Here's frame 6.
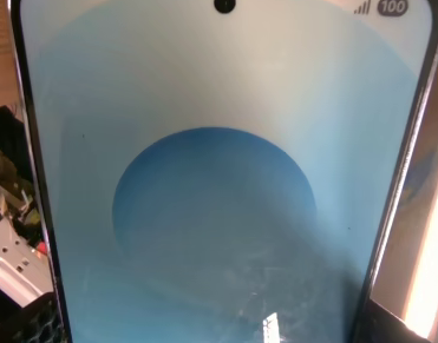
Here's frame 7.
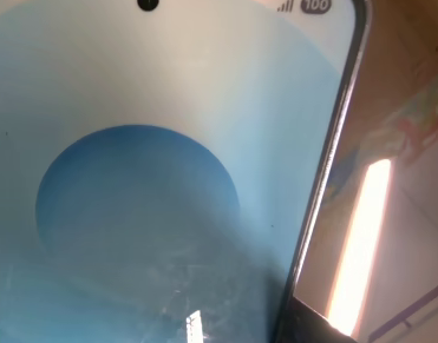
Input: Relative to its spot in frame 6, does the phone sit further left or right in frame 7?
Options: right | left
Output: left
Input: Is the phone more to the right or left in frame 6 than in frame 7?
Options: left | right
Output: right
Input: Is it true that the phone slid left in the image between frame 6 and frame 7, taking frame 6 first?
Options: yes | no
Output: yes
